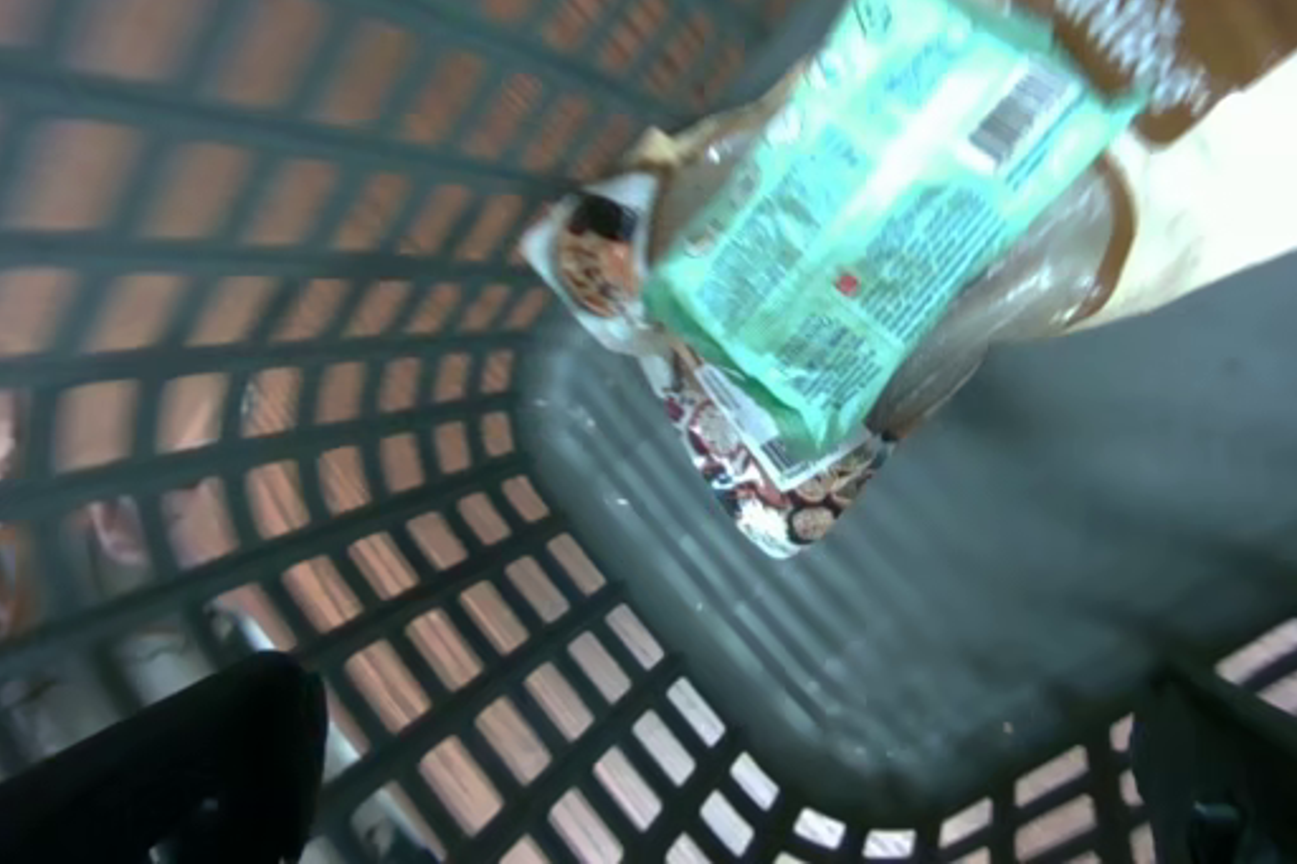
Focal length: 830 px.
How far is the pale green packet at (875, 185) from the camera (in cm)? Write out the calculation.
Real span ≈ 12.3 cm
Edge pixels: (717, 364), (1025, 18)
Span in pixels = √((1025 − 717)² + (364 − 18)²) = 463 px
Distance from the camera = focal length × real span ÷ span in pixels = 830 × 12.3 ÷ 463 = 22.0 cm
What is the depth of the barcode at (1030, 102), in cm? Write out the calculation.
Real span ≈ 2.6 cm
Edge pixels: (981, 152), (1058, 75)
Span in pixels = √((1058 − 981)² + (152 − 75)²) = 109 px
Distance from the camera = focal length × real span ÷ span in pixels = 830 × 2.6 ÷ 109 = 19.8 cm
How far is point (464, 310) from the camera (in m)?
0.277
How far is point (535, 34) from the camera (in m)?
0.200
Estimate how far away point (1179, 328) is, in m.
0.241
